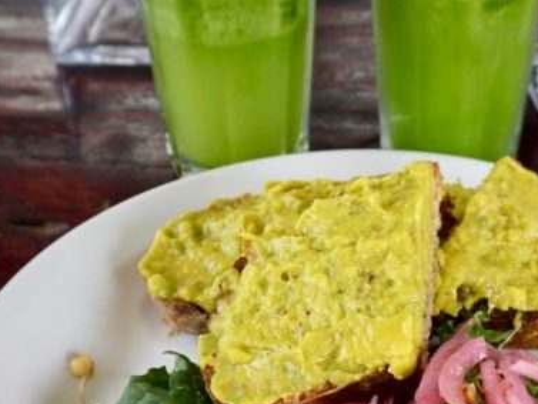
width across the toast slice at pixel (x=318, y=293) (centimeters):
8.0
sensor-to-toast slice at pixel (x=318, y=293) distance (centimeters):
34.2
